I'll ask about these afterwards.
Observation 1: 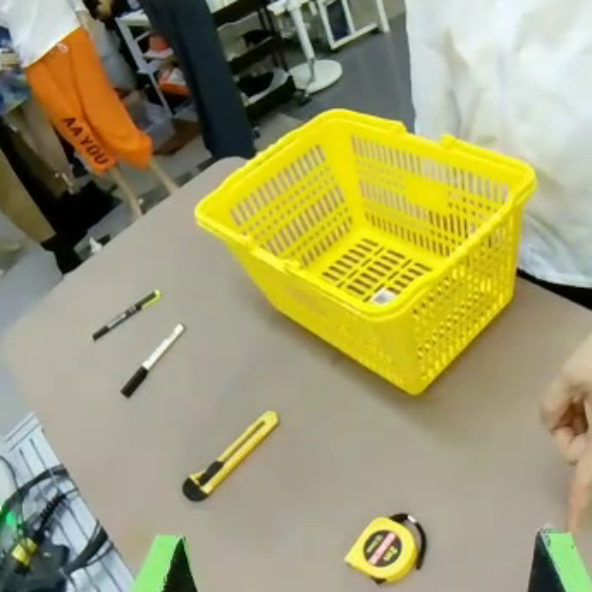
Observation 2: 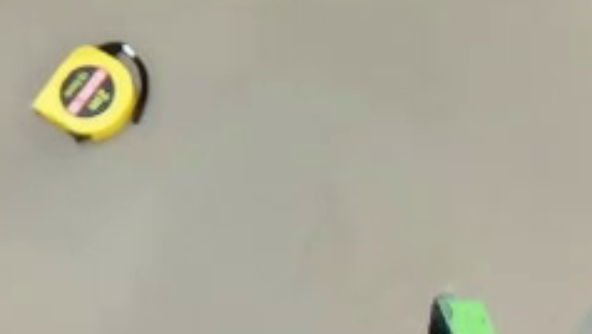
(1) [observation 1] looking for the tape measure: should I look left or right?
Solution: right
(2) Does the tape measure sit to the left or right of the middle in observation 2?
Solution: left
